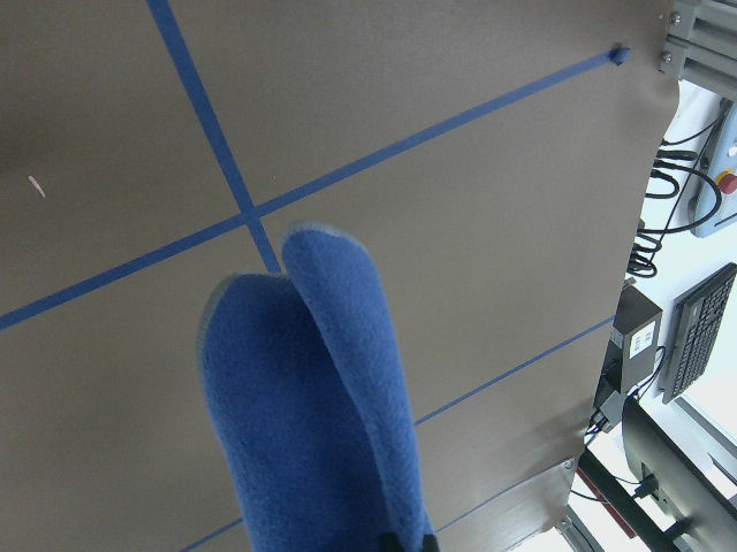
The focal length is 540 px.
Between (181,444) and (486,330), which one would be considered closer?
(181,444)

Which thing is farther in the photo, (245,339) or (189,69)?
(189,69)

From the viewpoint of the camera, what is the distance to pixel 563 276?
0.62m

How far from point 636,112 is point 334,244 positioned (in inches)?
18.22

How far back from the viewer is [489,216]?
0.49m

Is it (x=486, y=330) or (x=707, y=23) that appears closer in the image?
(x=707, y=23)

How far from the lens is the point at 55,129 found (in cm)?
28.9

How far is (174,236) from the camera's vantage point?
0.36 meters

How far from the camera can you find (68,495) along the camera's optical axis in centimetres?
47.1

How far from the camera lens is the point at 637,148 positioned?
0.53 metres

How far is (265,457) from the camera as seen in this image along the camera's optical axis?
0.17m

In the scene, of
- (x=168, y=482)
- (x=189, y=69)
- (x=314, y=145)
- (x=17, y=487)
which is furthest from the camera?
(x=168, y=482)

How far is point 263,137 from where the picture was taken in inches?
13.62

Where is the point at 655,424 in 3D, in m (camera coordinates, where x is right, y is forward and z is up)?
(0.445, 0.829, -0.227)

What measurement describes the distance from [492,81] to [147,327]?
12.41 inches

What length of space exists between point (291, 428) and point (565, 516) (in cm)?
138.5

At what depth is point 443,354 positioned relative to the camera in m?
0.61

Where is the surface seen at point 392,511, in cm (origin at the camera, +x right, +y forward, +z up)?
(0.6, 14.0, -6.1)

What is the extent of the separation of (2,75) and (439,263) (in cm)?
35.6

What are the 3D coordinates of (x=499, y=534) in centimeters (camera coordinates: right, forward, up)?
(28.1, 115.6, -55.2)

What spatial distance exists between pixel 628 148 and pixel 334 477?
0.48 metres

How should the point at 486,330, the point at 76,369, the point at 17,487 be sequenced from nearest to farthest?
1. the point at 76,369
2. the point at 17,487
3. the point at 486,330

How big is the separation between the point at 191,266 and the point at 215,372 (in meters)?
0.22
